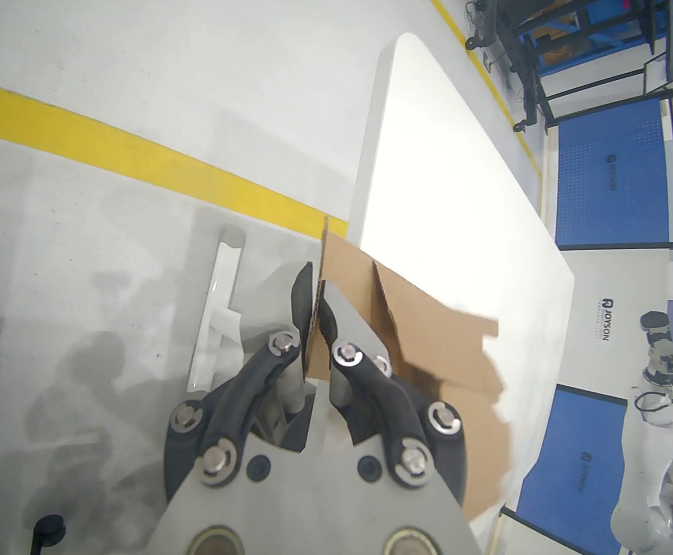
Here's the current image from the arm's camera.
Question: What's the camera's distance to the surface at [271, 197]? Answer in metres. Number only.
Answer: 0.799

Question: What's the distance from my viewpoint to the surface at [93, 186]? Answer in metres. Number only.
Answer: 0.511

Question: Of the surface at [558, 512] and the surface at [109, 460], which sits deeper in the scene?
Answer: surface at [558, 512]

